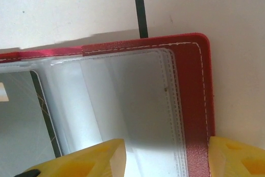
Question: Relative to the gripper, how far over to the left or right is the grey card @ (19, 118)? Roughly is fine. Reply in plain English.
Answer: Roughly 8cm left.

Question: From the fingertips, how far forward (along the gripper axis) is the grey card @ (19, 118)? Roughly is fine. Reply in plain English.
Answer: That'd be 2cm.

